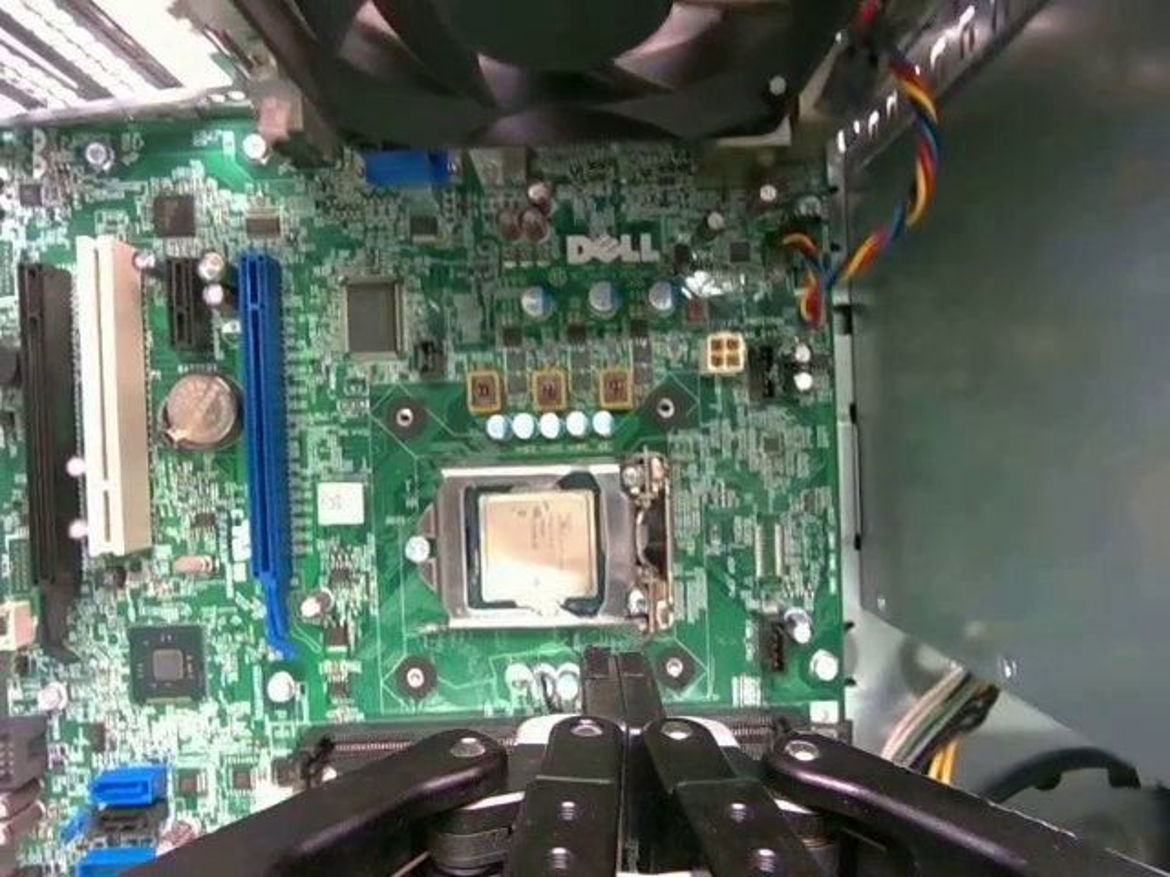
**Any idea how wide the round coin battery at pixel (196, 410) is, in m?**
That'd be about 0.023 m.

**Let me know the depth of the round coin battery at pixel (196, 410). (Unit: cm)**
20.3 cm, roughly.

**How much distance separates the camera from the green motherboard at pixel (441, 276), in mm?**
Its depth is about 209 mm.

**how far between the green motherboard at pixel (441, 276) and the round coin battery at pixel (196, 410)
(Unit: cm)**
Estimated: 7.9 cm.

